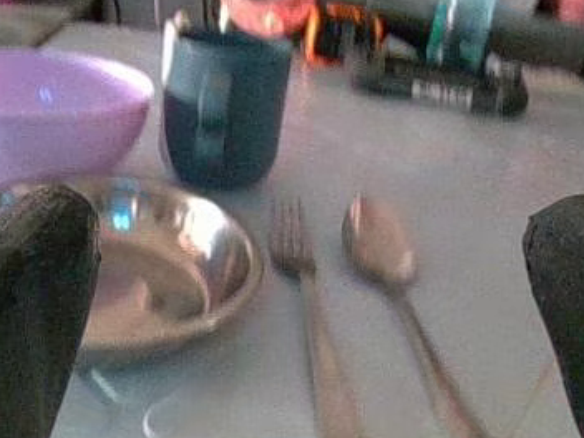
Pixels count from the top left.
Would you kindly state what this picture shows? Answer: The picture shows tableware and cutlery arranged on a pale surface, seen between the two dark fingers of a gripper.
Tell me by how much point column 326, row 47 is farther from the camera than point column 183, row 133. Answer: 41.3 cm
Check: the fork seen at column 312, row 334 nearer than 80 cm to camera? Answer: Yes
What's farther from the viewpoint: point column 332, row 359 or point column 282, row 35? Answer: Point column 282, row 35
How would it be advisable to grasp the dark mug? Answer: By its handle, keeping it upright.
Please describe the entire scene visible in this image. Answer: A light-coloured tabletop holds a purple bowl, a dark mug, a shiny metal dish, a fork and a spoon. Two dark gripper fingers enter the view from the left and right edges. The background is blurry and contains a black object with pale lettering and some bright orange areas.
